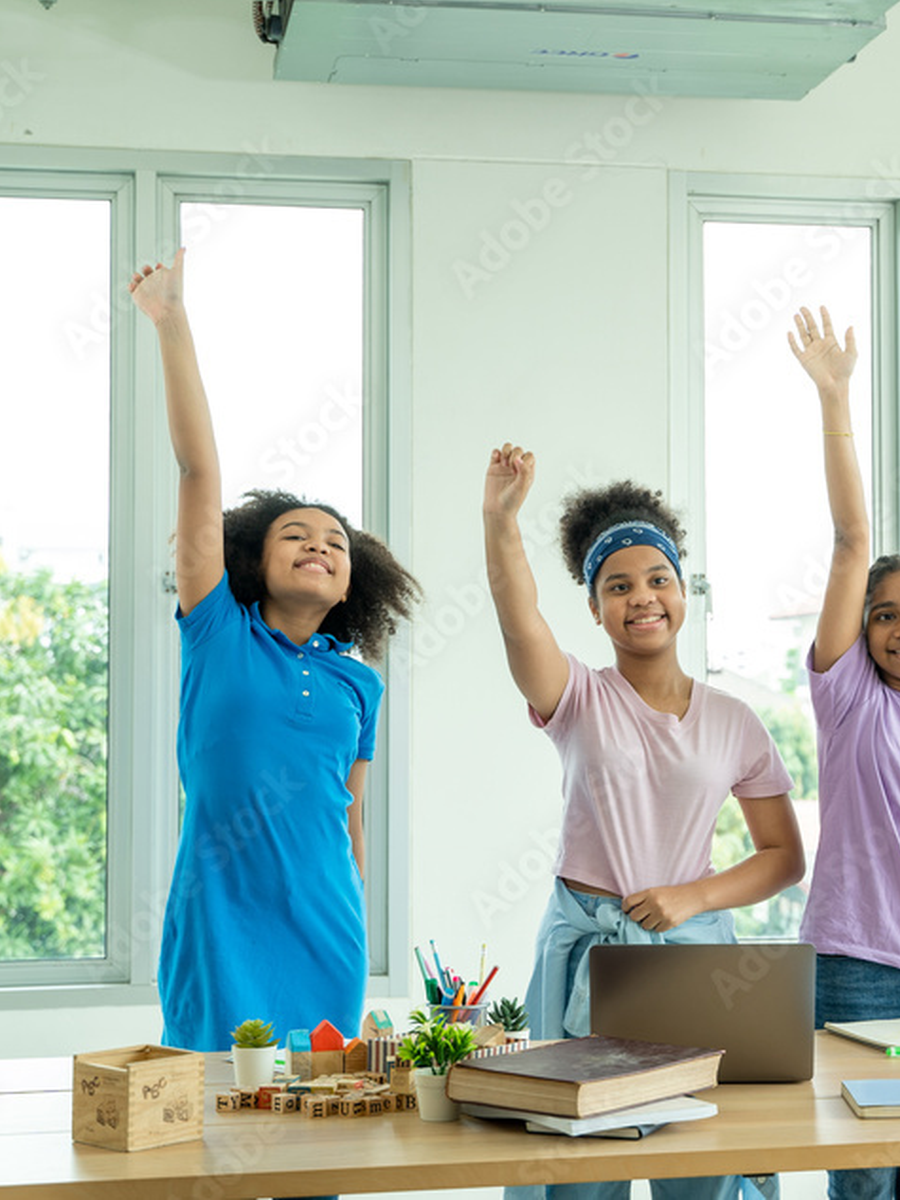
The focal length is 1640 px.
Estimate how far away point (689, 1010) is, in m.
1.923
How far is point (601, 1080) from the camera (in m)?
1.752
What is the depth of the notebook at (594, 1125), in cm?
170.9
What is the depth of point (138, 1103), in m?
1.693
